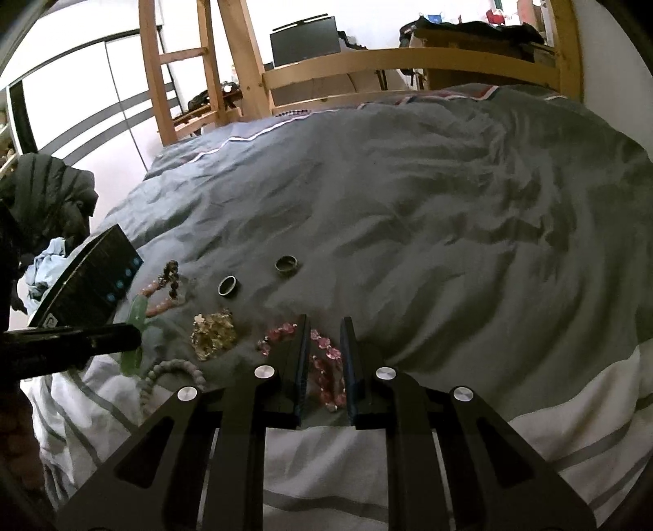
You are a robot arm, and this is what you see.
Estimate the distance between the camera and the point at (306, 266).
20.9 centimeters
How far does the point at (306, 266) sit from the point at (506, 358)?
16.4 centimeters
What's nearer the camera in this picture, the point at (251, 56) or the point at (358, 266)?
the point at (358, 266)
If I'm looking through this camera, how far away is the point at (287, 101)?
178.8 centimeters
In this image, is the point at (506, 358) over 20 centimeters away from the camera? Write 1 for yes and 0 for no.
0
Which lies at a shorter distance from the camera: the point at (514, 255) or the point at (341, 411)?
the point at (341, 411)
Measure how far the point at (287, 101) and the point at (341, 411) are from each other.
223.5 centimeters
